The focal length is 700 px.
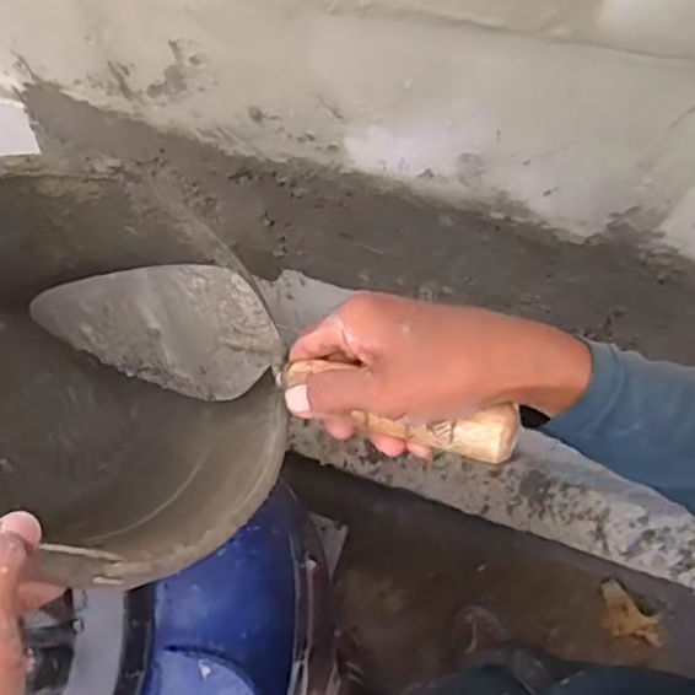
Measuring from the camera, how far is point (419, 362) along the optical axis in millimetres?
337

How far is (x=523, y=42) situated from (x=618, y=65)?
0.171ft

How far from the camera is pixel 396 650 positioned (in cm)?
135.6

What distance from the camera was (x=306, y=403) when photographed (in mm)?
380

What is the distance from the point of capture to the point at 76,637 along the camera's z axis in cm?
55.1

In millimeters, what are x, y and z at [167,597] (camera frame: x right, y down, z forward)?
(-154, 214, 605)

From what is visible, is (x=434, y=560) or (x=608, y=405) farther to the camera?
(x=434, y=560)

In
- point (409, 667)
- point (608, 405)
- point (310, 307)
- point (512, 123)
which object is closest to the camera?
point (608, 405)

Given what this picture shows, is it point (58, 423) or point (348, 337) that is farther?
point (58, 423)

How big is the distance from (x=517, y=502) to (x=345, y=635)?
43.8cm

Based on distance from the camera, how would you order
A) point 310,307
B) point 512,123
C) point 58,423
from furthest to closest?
point 310,307, point 58,423, point 512,123

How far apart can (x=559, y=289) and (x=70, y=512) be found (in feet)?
1.439

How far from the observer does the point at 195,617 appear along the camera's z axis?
60.9 cm

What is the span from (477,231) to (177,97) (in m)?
0.259

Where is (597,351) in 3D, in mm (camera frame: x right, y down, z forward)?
(123, 2, 348)

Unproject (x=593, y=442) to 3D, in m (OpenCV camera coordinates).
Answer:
(0.129, 0.050, 0.370)

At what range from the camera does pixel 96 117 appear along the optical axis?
60.6 cm

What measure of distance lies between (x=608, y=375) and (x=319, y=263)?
429 millimetres

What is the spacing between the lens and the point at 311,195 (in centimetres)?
60.8

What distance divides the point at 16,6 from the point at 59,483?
13.59 inches

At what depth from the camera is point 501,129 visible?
45.8 cm

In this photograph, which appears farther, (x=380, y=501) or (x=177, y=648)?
(x=380, y=501)

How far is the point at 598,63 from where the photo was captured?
15.06 inches
